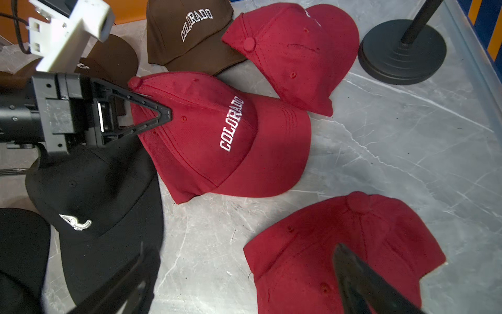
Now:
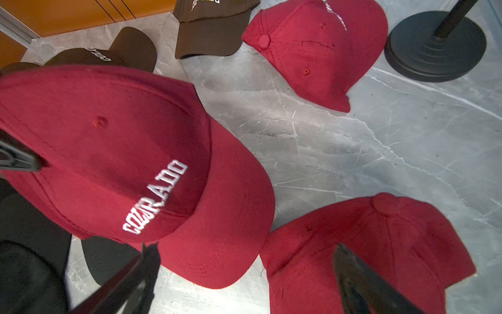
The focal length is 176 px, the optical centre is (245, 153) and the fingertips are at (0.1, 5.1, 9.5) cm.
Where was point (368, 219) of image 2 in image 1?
[343, 217]
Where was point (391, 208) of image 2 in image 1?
[363, 206]
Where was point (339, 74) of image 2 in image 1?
[323, 77]
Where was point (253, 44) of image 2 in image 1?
[238, 46]
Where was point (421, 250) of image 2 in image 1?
[394, 244]
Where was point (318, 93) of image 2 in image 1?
[304, 96]
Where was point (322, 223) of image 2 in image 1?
[303, 224]
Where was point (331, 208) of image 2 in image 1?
[311, 209]
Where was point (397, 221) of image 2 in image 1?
[369, 217]
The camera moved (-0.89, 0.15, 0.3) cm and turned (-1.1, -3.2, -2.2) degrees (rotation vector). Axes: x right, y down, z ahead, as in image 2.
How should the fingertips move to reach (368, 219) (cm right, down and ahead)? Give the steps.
Match in image 1: (343, 217)
Lens distortion: small
Corrected for the turn = (343, 217) rotated by (1.1, 3.2, 2.2) degrees = (353, 219)
Shift in x = 353 - 368 = -15 px
Pixels from centre = 353 - 245 = 108 px
Depth = (focal length · move right - pixels from centre · move ahead) / shift = (176 · (-0.89) - 108 · 0.3) / (-15) = (-156.64 - 32.4) / (-15) = -189.04 / (-15) = 12.6 cm
Right of the camera ≈ 8.8 cm
Down from the camera ≈ 4.4 cm
Offset = (right, down, depth) - fingertips = (8.8, 4.4, 12.6) - (0.1, 5.1, 9.5) = (8.7, -0.7, 3.1) cm
Between the fingers? no
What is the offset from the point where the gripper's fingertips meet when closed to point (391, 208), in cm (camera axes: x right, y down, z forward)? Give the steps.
Match in image 1: (363, 206)
Lens distortion: small
Corrected for the turn = (363, 206) rotated by (1.1, 3.2, 2.2) degrees = (375, 209)
Shift in x = 375 - 391 = -16 px
Pixels from centre = 375 - 245 = 130 px
Depth = (focal length · move right - pixels from centre · move ahead) / shift = (176 · (-0.89) - 130 · 0.3) / (-16) = (-156.64 - 39) / (-16) = -195.64 / (-16) = 12.2 cm
Right of the camera ≈ 10.1 cm
Down from the camera ≈ 3.6 cm
Offset = (right, down, depth) - fingertips = (10.1, 3.6, 12.2) - (0.1, 5.1, 9.5) = (10.0, -1.5, 2.7) cm
Between the fingers? no
